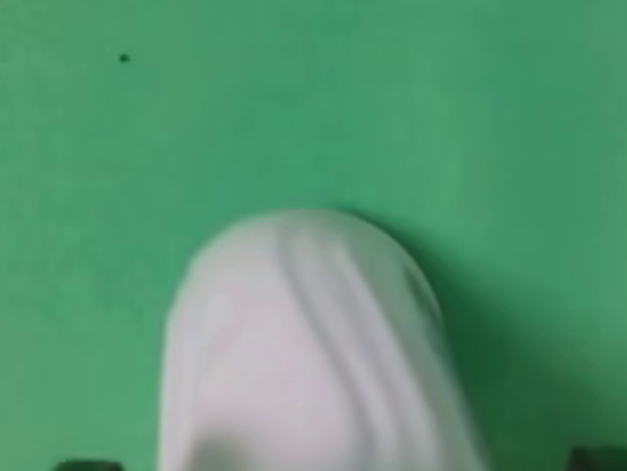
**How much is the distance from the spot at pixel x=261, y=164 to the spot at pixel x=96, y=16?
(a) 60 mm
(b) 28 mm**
(b)

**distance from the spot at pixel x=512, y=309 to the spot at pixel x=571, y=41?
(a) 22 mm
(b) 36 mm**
(b)

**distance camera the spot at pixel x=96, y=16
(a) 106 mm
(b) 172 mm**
(b)

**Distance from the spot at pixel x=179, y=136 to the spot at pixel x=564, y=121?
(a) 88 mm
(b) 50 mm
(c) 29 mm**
(b)

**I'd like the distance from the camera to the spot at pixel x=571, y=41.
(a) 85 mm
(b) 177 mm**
(b)

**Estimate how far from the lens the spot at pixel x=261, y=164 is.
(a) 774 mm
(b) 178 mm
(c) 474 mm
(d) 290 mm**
(b)

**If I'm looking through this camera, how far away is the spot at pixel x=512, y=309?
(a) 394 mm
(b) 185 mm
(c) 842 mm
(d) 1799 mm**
(b)

